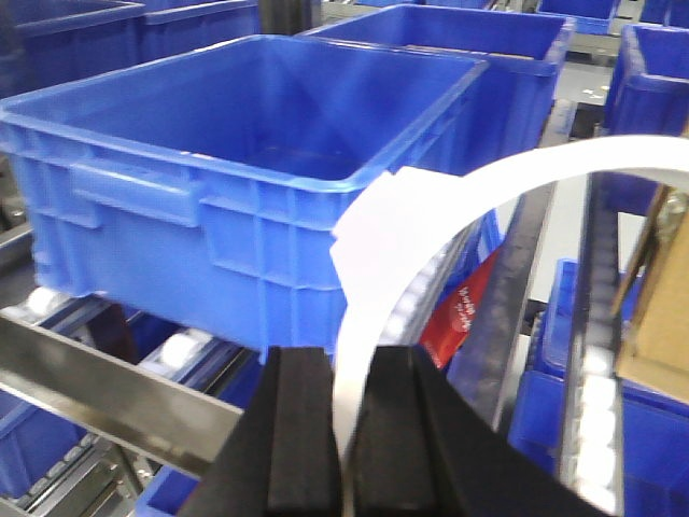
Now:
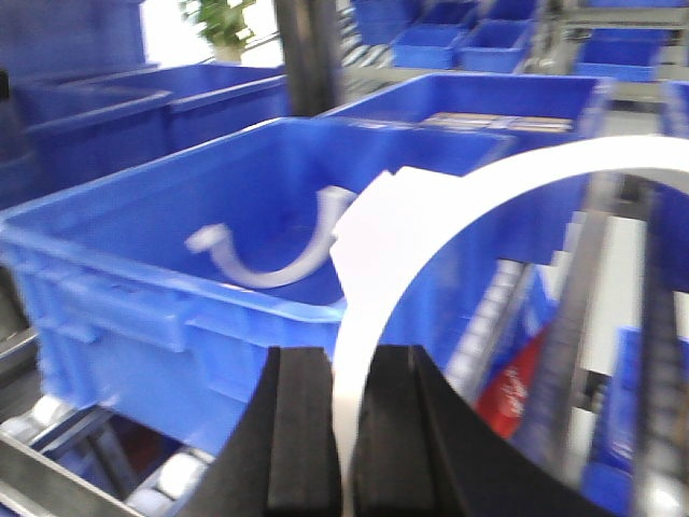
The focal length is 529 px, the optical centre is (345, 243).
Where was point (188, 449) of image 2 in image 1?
[186, 330]
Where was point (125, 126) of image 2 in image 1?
[99, 34]
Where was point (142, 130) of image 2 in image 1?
[116, 40]
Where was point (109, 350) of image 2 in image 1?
[113, 235]
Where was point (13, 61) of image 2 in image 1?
out of view
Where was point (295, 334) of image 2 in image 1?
[305, 209]
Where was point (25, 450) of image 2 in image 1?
[33, 325]
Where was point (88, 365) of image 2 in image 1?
[90, 252]
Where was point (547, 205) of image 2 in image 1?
[512, 131]
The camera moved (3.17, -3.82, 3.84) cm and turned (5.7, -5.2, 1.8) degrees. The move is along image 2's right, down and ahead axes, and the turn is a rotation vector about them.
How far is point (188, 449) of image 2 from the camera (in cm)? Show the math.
Same point in image 1: (186, 330)
Lens distortion: small
With the camera's turn undone = (186, 330) rotated by (-5.7, 5.2, -1.8) degrees = (238, 387)
Disparity in y = 387 - 449 = -62 px
Pixels from centre = 387 - 243 = 144 px
Depth = (focal length * move down - pixels from centre * move ahead) / disparity = (529 * (-3.82) - 144 * 3.84) / (-62) = (-2020.78 - 552.96) / (-62) = -2573.74 / (-62) = 41.5 cm
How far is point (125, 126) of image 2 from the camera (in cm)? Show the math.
Same point in image 1: (99, 34)
Lens distortion: small
With the camera's turn undone = (99, 34) rotated by (-5.7, 5.2, -1.8) degrees = (157, 106)
Disparity in x = 157 - 125 = 32 px
Pixels from centre = 157 - 345 = -188 px
Depth = (focal length * move right - pixels from centre * move ahead) / disparity = (529 * 3.17 - (-188) * 3.84) / 32 = (1676.93 - (-721.92)) / 32 = 2398.85 / 32 = 75.0 cm
